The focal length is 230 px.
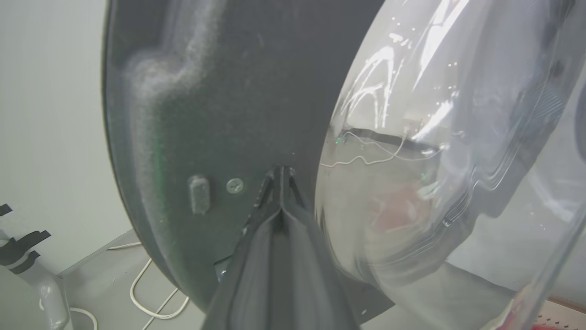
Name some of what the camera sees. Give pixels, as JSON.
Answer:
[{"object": "glass bowl", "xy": [412, 160]}]

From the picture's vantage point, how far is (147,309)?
572 mm
